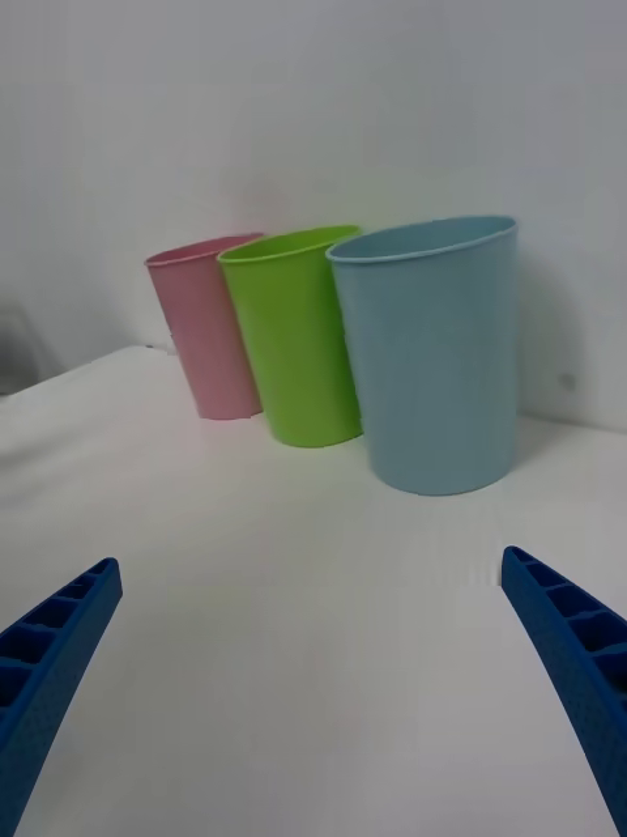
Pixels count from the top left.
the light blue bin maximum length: 26.6 centimetres.
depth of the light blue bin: 40.5 centimetres.
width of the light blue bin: 14.0 centimetres.
